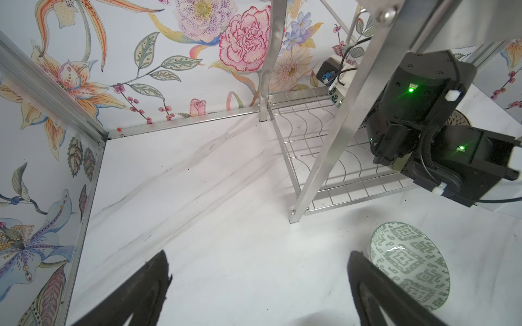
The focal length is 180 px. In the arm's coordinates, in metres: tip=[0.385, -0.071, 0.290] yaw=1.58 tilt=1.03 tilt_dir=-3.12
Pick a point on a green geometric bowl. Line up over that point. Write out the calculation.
Green geometric bowl: pixel (409, 262)
Where the gripper would land: (258, 277)
Offset right in the image ≈ 0.273 m
Offset up in the image ≈ 0.019 m
Image right, in the arm's axes = (cos(yaw), sin(yaw)) = (cos(1.58), sin(1.58)) = (-0.009, 1.000)
Image up, in the arm's axes = (-sin(yaw), cos(yaw)) = (-1.000, -0.009)
Move = offset right · image right + offset up · image up = 0.273 · (-0.009, 1.000) + 0.019 · (-1.000, -0.009) = (-0.021, 0.273) m
Goal = tip + move = (0.385, -0.071) + (-0.021, 0.273) = (0.364, 0.202) m
Distance to move = √((-0.021)² + 0.273²) = 0.274 m
Already lined up (within 0.02 m)? 0.274 ≥ 0.02, so no
